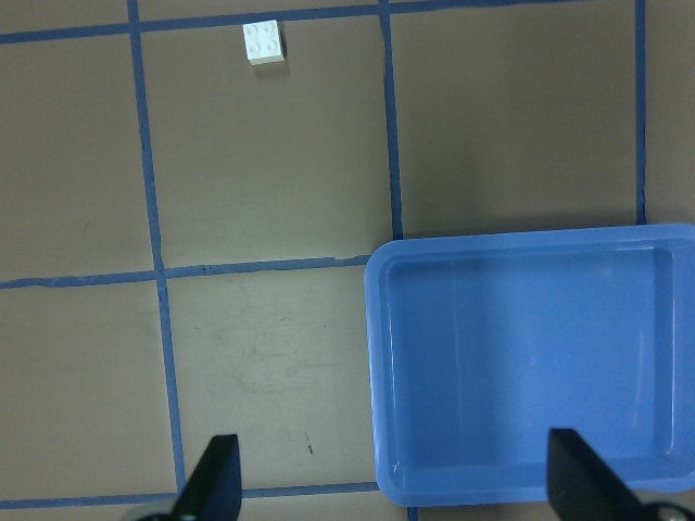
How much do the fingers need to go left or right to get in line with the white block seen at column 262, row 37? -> 9.6 centimetres left
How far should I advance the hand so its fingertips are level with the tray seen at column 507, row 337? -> around 34.3 centimetres
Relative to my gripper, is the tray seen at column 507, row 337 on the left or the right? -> right
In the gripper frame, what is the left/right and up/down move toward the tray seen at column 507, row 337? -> 14.3 centimetres right and 5.6 centimetres down
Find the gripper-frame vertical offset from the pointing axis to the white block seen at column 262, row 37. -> 22.9 centimetres up
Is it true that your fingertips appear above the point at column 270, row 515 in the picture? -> yes
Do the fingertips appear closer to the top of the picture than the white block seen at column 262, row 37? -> no
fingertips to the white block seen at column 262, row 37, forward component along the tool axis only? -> around 33.1 centimetres
